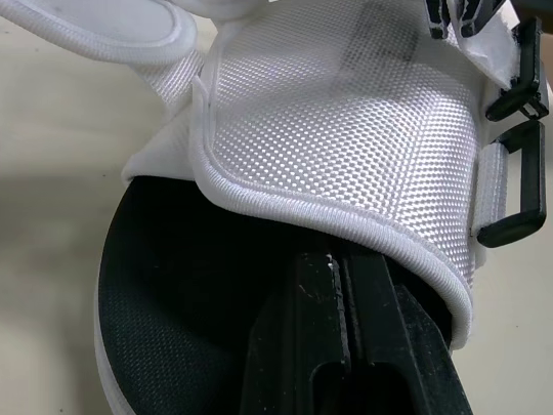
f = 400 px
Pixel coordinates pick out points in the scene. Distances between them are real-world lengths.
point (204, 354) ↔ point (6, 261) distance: 8 cm.
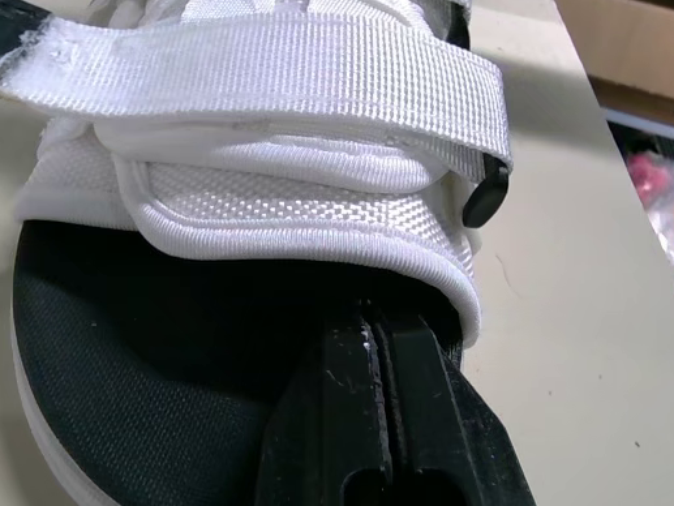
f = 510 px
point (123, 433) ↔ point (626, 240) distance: 17 cm.
